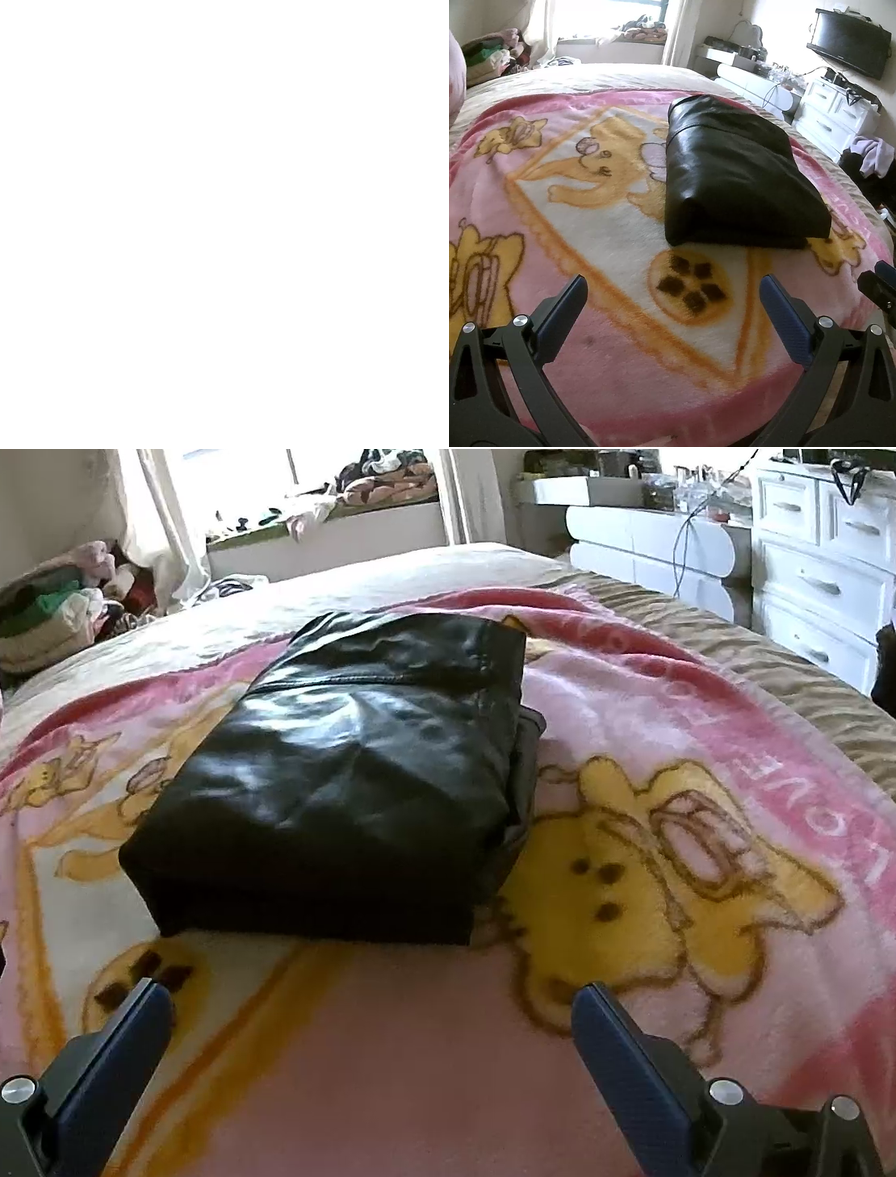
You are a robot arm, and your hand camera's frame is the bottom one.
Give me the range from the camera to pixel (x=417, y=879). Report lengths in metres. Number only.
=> 0.202
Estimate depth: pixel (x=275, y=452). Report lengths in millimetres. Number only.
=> 2657
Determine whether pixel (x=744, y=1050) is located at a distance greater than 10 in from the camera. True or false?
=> false
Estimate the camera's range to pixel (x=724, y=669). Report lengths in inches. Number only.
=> 18.1
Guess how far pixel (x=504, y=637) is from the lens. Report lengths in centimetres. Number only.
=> 34.4
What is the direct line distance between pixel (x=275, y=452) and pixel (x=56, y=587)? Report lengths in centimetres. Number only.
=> 195.7
